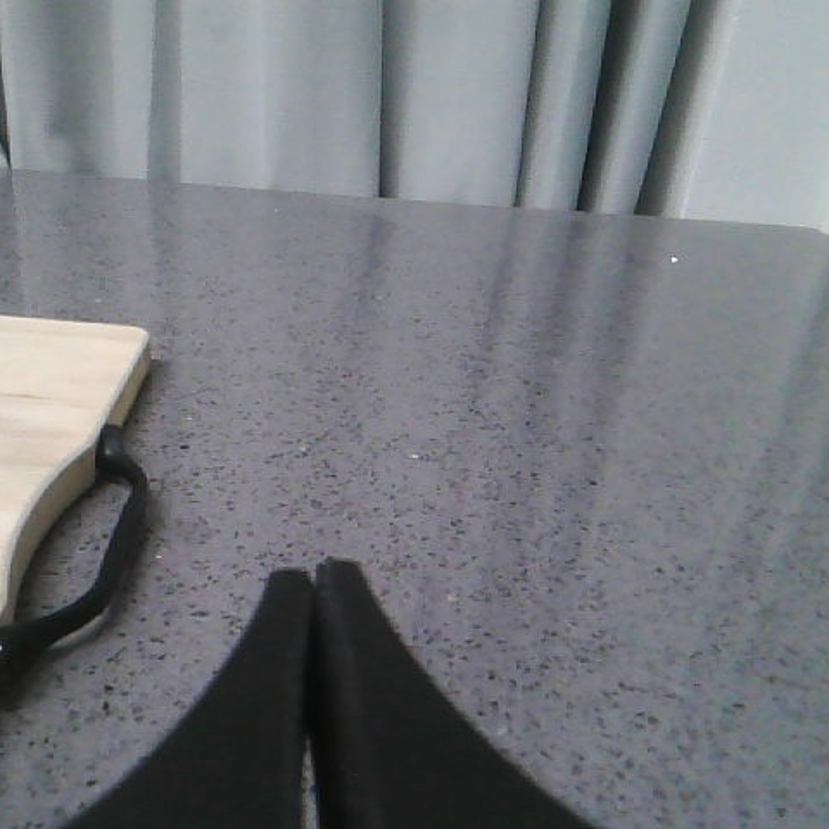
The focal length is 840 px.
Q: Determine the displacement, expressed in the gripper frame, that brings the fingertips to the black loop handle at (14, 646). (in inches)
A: left by 2.8 inches, down by 2.1 inches, forward by 2.6 inches
